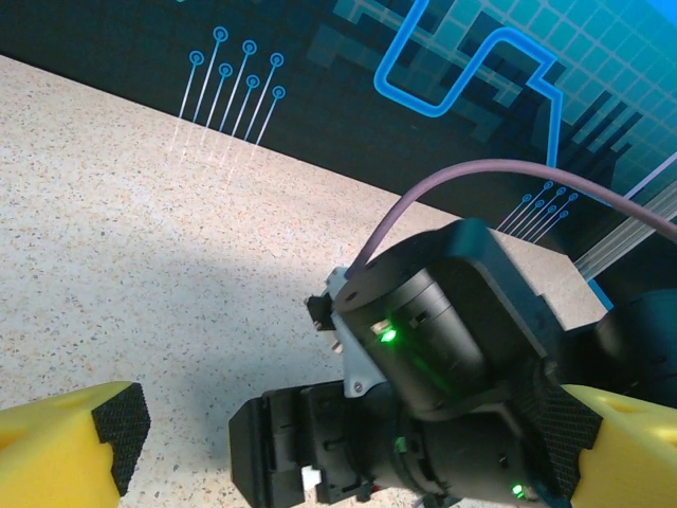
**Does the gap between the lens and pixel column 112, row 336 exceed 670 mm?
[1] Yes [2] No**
[2] No

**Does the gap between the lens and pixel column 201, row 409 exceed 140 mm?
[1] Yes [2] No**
[1] Yes

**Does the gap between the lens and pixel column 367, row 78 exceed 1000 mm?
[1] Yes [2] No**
[2] No

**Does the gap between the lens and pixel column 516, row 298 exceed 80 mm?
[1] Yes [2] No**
[1] Yes

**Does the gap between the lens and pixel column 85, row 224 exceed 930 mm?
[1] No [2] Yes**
[1] No

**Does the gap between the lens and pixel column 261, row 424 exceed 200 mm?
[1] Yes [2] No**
[1] Yes

